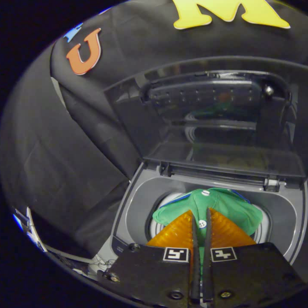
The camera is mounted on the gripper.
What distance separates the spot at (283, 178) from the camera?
15.1 cm

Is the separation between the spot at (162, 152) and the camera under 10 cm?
no

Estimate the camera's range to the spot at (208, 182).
22.8 cm

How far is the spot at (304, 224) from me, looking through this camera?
8.2 cm

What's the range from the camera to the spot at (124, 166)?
110.8 cm

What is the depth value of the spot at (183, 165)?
26.6 cm

